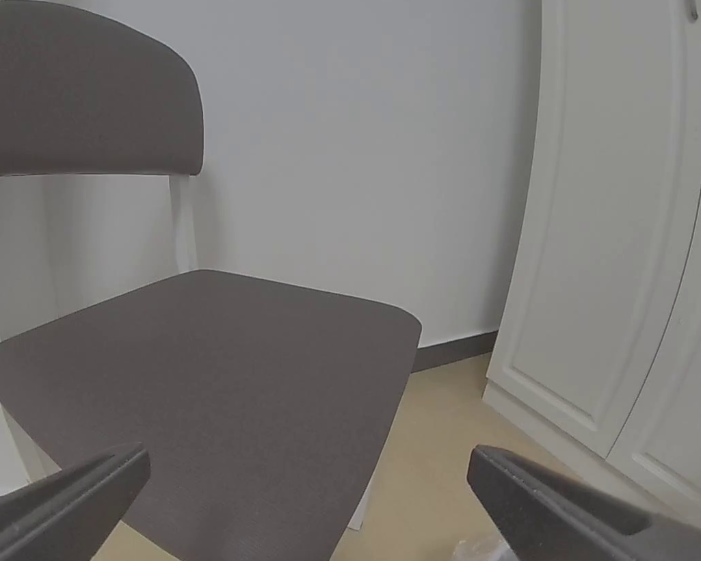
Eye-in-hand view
Prompt: Can you tell how far the spot at pixel (x=533, y=196) is from the camera?
A: 0.57 m B: 1.76 m C: 1.21 m D: 0.83 m
Response: D

Prompt: If you stretched a string from the spot at pixel (x=383, y=2) straight to the spot at pixel (x=533, y=196), how long would it be?
A: 1.12 m B: 0.59 m
Response: B

Prompt: Work out how far the spot at pixel (x=239, y=156) is from the camera's viewpoint.
A: 1.40 m B: 5.97 m C: 2.89 m D: 0.68 m
Response: D

Prompt: Estimate depth: the spot at pixel (x=132, y=204).
A: 1.23 m B: 0.60 m
Response: B

Prompt: Is the distance from the camera to the spot at pixel (x=464, y=210) greater than the distance to the spot at pixel (x=472, y=367)?
A: Yes B: No
Response: B

Prompt: So which is further, the spot at pixel (x=383, y=2) or the spot at pixel (x=292, y=513)?
A: the spot at pixel (x=292, y=513) B: the spot at pixel (x=383, y=2)
Response: B

